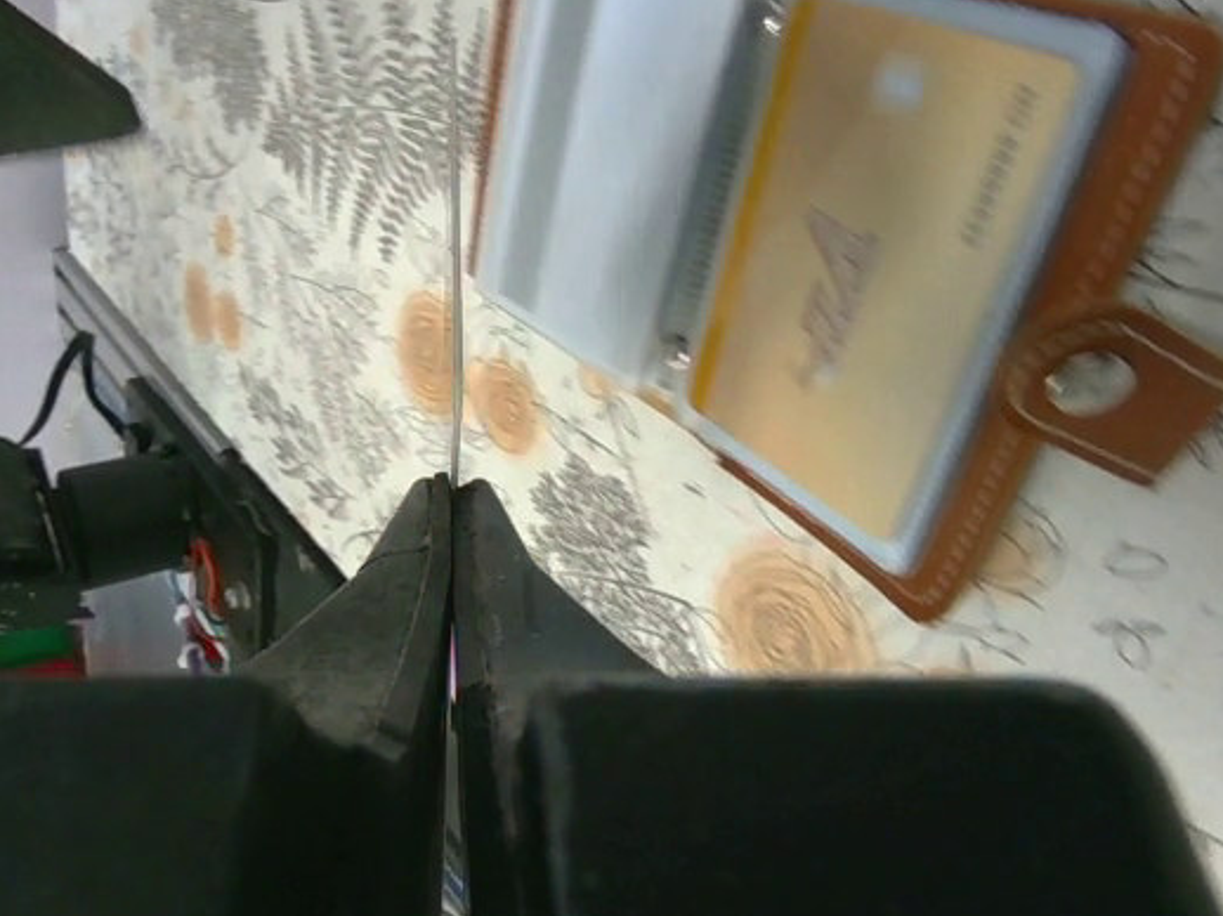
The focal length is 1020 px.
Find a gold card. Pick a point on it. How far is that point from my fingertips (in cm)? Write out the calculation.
Where the fingertips would meet: pixel (454, 503), depth ≈ 14.9 cm
Gold card: pixel (886, 213), depth ≈ 17.1 cm
Forward = object depth - fingertip depth = 17.1 - 14.9 = 2.2 cm
Right of the fingertips ≈ 7.3 cm
Down from the fingertips ≈ -4.6 cm
Distance = √(forward² + right² + down²) = √(2.2² + 7.3² + (-4.6)²) = 8.9 cm
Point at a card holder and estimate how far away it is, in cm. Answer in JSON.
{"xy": [747, 265], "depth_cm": 19.9}
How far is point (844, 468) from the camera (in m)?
0.188
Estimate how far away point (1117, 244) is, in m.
0.147
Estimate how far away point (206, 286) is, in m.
0.488
